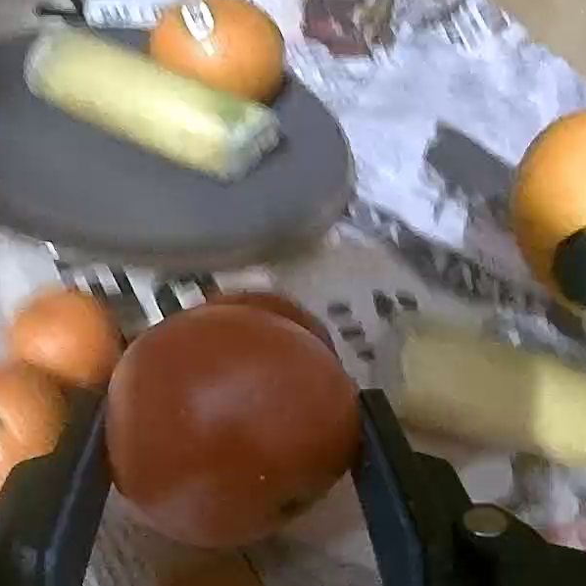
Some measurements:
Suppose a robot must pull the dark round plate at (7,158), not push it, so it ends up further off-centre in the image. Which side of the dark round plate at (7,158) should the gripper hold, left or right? Left.
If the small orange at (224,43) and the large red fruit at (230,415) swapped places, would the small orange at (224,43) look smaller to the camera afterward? No.
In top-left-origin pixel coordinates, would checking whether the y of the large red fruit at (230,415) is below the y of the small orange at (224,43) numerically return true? No.
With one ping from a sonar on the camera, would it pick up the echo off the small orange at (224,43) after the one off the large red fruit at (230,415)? Yes.
